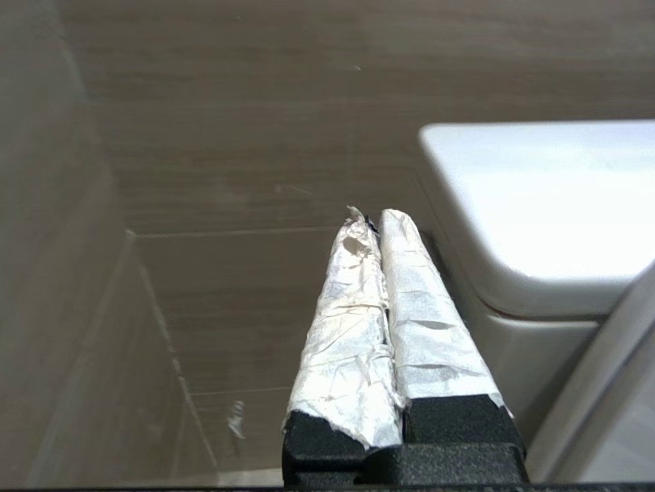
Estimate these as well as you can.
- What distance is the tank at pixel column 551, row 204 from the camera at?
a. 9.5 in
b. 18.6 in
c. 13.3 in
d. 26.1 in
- a. 9.5 in
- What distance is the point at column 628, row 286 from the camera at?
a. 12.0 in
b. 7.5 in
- b. 7.5 in
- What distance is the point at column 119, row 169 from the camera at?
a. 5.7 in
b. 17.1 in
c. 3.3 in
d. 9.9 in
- b. 17.1 in
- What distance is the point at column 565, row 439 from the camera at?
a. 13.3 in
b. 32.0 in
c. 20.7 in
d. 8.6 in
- d. 8.6 in
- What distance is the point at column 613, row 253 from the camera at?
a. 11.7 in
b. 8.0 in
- b. 8.0 in
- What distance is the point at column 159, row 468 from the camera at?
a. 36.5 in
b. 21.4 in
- b. 21.4 in
